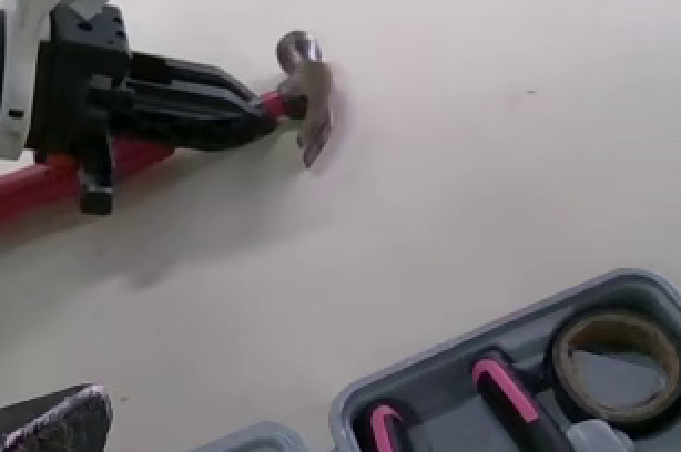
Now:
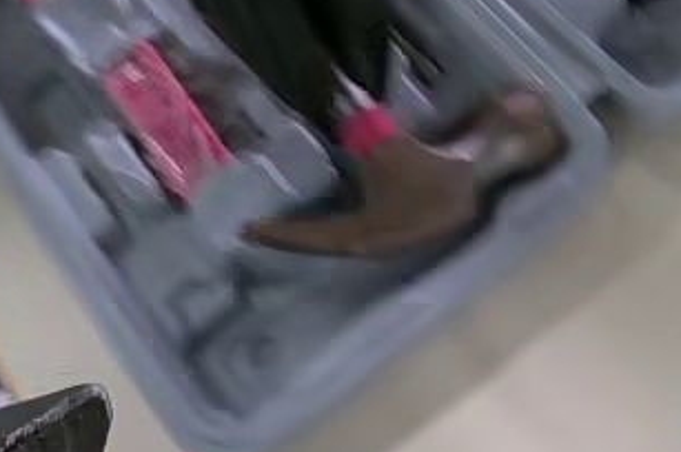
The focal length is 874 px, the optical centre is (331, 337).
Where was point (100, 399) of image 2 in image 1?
on the gripper
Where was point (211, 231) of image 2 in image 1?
out of view
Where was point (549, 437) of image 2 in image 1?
out of view
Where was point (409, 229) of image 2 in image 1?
out of view
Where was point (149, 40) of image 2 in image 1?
out of view
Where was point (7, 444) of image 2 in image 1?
on the gripper
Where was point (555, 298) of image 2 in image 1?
out of view
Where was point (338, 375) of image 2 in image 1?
out of view
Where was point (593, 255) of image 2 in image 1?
out of view
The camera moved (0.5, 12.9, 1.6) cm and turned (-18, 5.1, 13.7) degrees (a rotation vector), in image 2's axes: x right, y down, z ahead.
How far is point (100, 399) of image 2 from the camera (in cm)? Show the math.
Match in image 1: it moves with the camera, so can't triangulate
Depth by eye ≈ 10.3 cm
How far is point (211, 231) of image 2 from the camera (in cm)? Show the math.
Match in image 1: out of view, so can't triangulate
Depth by eye ≈ 20.8 cm
